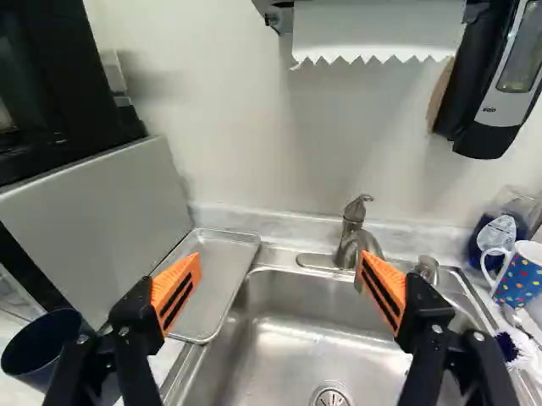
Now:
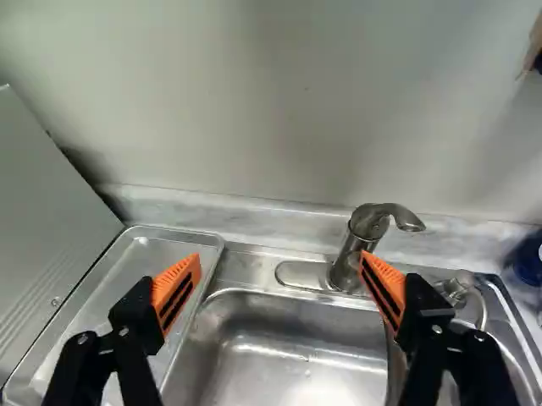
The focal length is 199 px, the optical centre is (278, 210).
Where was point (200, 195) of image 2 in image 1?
[247, 207]
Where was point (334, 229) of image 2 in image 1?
[337, 233]
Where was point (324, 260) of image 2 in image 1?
[331, 252]
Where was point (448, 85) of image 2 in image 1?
[390, 142]
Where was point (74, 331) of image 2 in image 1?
hidden
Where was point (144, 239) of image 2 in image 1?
[202, 238]
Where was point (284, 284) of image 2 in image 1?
[303, 266]
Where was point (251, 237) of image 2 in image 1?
[279, 238]
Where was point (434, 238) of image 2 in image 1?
[405, 237]
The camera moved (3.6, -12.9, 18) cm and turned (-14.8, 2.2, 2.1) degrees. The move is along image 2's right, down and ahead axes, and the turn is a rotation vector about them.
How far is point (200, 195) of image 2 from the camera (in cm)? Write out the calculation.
Match in image 1: (247, 207)
Lens distortion: small
Corrected for the turn = (247, 207) rotated by (14.8, -2.2, -2.1) degrees = (237, 155)
Parallax in y = 155 - 195 = -40 px
Pixels from centre = 155 - 210 = -55 px
Depth = (focal length · move down - pixels from centre · move ahead) / parallax = (199 · (-12.9) - (-55) · 18) / (-40) = (-2567.1 - (-990)) / (-40) = -1577.1 / (-40) = 39.4 cm
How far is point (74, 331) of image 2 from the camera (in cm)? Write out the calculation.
Match in image 1: hidden, so can't triangulate
Estimated depth ≈ 31.6 cm
